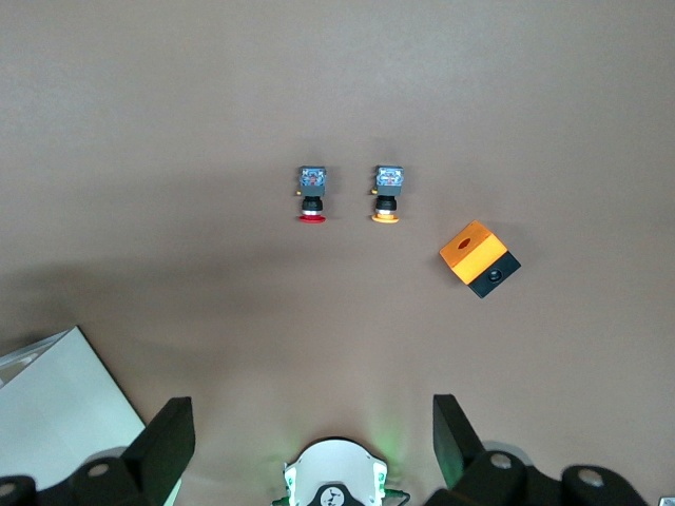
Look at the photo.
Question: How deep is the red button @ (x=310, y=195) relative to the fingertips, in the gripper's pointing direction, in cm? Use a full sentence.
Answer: The red button @ (x=310, y=195) lies ahead of the gripper tips, along the gripper axis, by 41.1 cm.

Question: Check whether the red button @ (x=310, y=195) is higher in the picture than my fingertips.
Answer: Yes.

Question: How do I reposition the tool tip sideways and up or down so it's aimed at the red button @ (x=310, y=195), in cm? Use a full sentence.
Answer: The lateral and vertical move bringing the gripper in line with the red button @ (x=310, y=195) is 2.5 cm left and 9.4 cm up.

